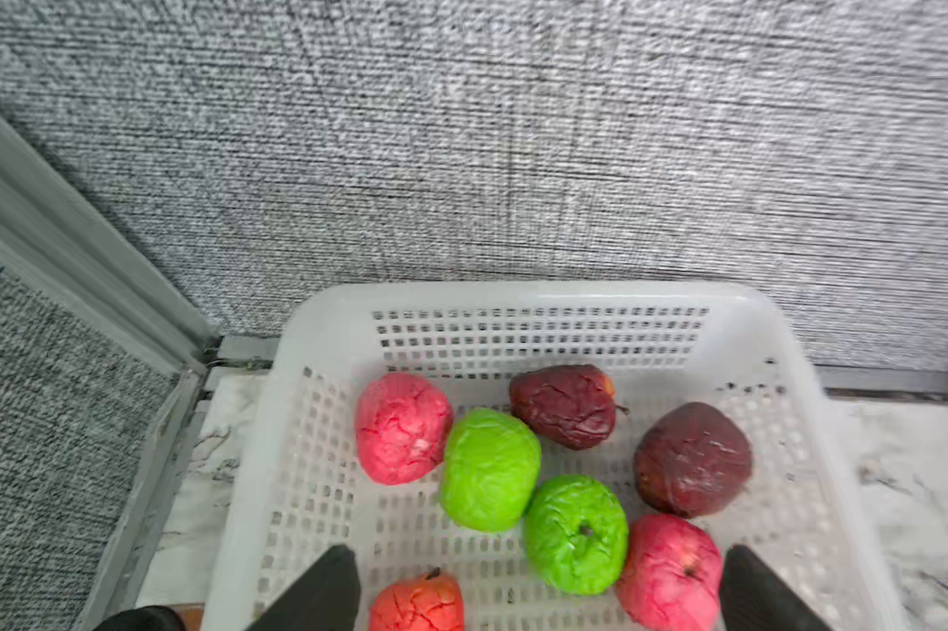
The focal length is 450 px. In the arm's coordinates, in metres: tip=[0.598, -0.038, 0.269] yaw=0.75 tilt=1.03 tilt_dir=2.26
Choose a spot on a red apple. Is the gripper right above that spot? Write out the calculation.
Red apple: at (670, 579)
Spot straight below the gripper: (498, 600)
Gap right in the picture ≈ 0.098 m
Gap up in the picture ≈ 0.008 m
Picture right, in the arm's axes = (cos(yaw), sin(yaw)) = (cos(0.75), sin(0.75)) = (0.732, 0.682)
Picture up, in the arm's axes = (-sin(yaw), cos(yaw)) = (-0.682, 0.732)
Move = gap right * picture right + gap up * picture up = 0.098 * (0.732, 0.682) + 0.008 * (-0.682, 0.732) = (0.066, 0.073) m
Target = tip + move = (0.598, -0.038) + (0.066, 0.073) = (0.664, 0.035) m
Distance to move = sqrt(0.066^2 + 0.073^2) = 0.098 m
Lined up (within 0.02 m)? 0.098 >= 0.02, so no
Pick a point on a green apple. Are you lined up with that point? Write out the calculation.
Green apple: at (577, 524)
Spot straight below the gripper: (498, 600)
Gap right in the picture ≈ 0.045 m
Gap up in the picture ≈ 0.036 m
Picture right, in the arm's axes = (cos(yaw), sin(yaw)) = (cos(0.75), sin(0.75)) = (0.732, 0.682)
Picture up, in the arm's axes = (-sin(yaw), cos(yaw)) = (-0.682, 0.732)
Move = gap right * picture right + gap up * picture up = 0.045 * (0.732, 0.682) + 0.036 * (-0.682, 0.732) = (0.008, 0.057) m
Target = tip + move = (0.598, -0.038) + (0.008, 0.057) = (0.606, 0.019) m
Distance to move = sqrt(0.008^2 + 0.057^2) = 0.058 m
Lined up (within 0.02 m)? 0.058 >= 0.02, so no
